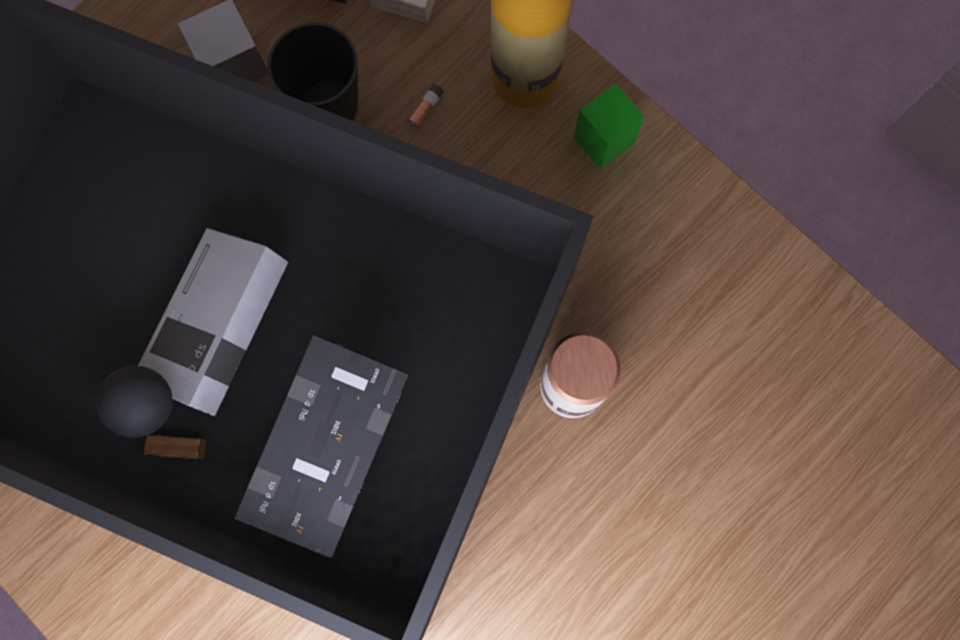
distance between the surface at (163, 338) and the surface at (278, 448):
194 mm
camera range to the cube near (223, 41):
954 mm
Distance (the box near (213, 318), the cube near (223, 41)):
294 mm
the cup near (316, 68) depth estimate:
982 mm
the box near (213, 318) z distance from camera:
891 mm
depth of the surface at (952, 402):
929 mm
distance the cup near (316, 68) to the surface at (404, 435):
401 mm
